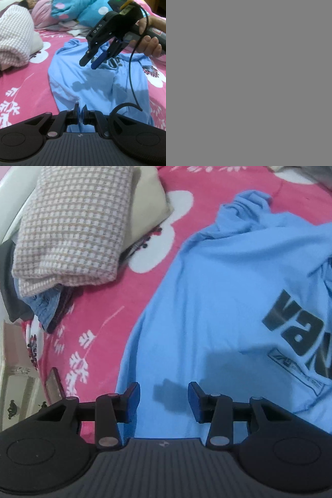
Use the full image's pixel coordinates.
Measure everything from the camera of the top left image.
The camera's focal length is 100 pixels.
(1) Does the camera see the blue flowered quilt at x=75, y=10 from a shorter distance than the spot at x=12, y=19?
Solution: no
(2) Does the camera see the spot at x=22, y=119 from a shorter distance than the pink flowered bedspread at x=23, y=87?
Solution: yes
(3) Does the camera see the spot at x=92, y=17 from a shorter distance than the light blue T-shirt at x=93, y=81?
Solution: no
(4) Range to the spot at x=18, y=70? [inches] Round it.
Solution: 10 inches
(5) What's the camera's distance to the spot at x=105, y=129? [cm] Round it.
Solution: 7 centimeters
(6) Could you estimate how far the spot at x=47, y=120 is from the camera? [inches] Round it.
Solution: 3 inches
